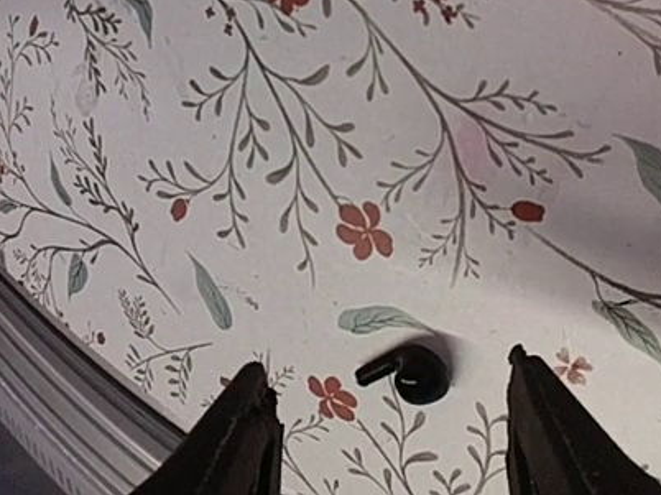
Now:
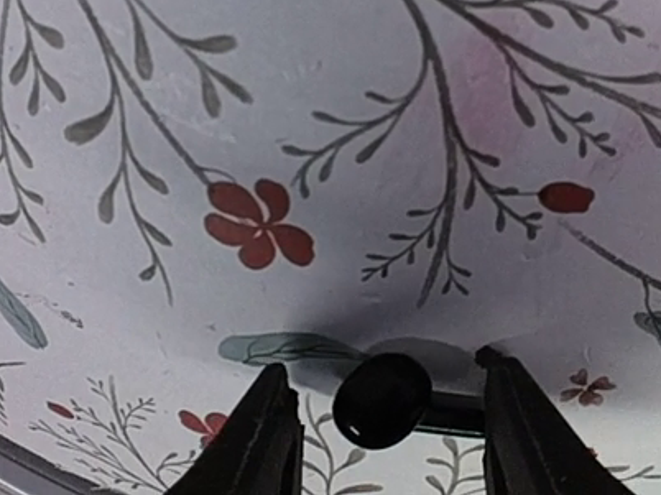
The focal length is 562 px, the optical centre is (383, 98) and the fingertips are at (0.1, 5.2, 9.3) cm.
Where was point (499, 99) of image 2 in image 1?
[481, 151]
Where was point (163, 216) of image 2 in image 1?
[314, 226]
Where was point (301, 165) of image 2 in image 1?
[386, 193]
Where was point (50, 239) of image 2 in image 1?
[248, 245]
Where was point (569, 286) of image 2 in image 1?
[541, 276]
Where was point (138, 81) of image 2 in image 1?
[307, 148]
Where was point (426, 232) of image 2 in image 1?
[451, 234]
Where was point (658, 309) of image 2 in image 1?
[609, 300]
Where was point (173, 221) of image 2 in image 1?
[319, 229]
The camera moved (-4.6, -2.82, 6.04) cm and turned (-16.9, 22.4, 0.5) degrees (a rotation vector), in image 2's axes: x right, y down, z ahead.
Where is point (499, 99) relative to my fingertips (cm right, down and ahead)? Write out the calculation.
In image 1: (481, 151)
Lens distortion: small
Corrected for the turn = (481, 151) rotated by (16.9, -22.4, -0.5) degrees = (256, -19)
Shift in x = 256 − 499 = -243 px
Pixels from centre = 256 − 383 = -127 px
Depth = (focal length × move right − pixels from centre × move ahead) ÷ shift = (562 × (-4.6) − (-127) × 6.04) ÷ (-243) = (-2585.2 − (-767.08)) ÷ (-243) = -1818.12 ÷ (-243) = 7.5 cm
Right of the camera = (x − centre x) × depth ÷ focal length = (499 − 383) × 7.5 ÷ 562 = 1.5 cm
Down from the camera = (y − centre y) × depth ÷ focal length = (99 − 98) × 7.5 ÷ 562 = 0.0 cm
Offset = (right, down, depth) − fingertips = (1.5, 0.0, 7.5) − (0.1, 5.2, 9.3) = (1.4, -5.2, -1.8) cm
If I closed now, would that point be between the fingertips? no
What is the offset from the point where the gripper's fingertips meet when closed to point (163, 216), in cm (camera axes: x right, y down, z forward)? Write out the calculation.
In image 1: (314, 226)
Lens distortion: large, but it has little effect on this depth
Corrected for the turn = (314, 226) rotated by (16.9, -22.4, -0.5) degrees = (70, 63)
Shift in y = 63 − 216 = -153 px
Pixels from centre = 63 − 98 = -35 px
Depth = (focal length × move down − pixels from centre × move ahead) ÷ shift = (562 × (-2.82) − (-35) × 6.04) ÷ (-153) = (-1584.84 − (-211.4)) ÷ (-153) = -1373.44 ÷ (-153) = 9.0 cm
Right of the camera ≈ -3.8 cm
Down from the camera ≈ 2.0 cm
Offset = (right, down, depth) − fingertips = (-3.8, 2.0, 9.0) − (0.1, 5.2, 9.3) = (-3.9, -3.2, -0.3) cm
If I closed now, would that point be between the fingertips? no
